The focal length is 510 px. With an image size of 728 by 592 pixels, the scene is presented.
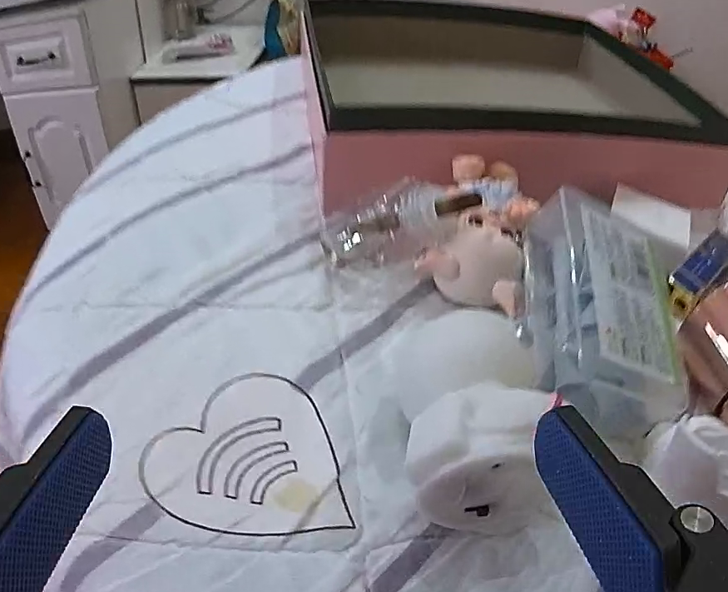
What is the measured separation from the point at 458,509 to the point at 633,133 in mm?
225

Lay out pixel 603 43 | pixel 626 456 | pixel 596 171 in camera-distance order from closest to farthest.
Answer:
pixel 626 456 → pixel 596 171 → pixel 603 43

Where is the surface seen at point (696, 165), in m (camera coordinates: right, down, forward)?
(0.214, -0.078, 0.269)

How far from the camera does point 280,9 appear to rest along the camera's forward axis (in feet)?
3.752

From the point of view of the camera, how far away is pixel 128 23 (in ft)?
3.340

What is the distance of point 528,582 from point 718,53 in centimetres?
180.8

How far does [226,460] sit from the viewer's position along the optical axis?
157mm

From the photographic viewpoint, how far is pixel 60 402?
164 millimetres

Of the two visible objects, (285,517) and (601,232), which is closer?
(285,517)

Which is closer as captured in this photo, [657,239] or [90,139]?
[657,239]

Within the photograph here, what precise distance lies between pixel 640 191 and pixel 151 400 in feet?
0.937

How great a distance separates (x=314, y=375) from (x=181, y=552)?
3.09 inches

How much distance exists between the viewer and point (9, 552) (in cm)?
5.9

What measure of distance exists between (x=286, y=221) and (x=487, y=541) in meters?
0.173

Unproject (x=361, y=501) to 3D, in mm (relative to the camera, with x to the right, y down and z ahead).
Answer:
(0, 64, 151)

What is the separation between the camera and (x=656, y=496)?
0.248 ft

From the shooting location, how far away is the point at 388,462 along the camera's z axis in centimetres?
16.1

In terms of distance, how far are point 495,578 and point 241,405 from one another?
0.335 ft

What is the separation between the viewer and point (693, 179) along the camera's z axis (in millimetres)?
276

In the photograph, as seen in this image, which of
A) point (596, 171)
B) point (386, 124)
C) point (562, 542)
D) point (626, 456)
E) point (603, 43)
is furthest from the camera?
point (603, 43)

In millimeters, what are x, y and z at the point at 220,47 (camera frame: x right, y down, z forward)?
(-347, -613, 1129)

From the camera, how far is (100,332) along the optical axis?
18.8 cm

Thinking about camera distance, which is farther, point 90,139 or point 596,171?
point 90,139
